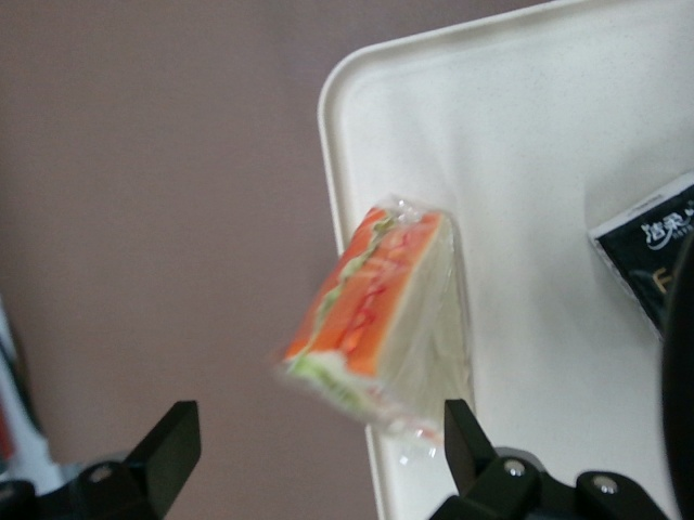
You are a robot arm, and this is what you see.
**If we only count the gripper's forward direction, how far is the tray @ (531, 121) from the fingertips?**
roughly 0.074 m

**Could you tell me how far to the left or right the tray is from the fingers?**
right by 0.101 m

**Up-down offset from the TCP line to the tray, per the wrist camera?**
up by 0.116 m

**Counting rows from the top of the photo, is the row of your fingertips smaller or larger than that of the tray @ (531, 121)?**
larger

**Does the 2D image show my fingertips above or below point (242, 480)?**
above

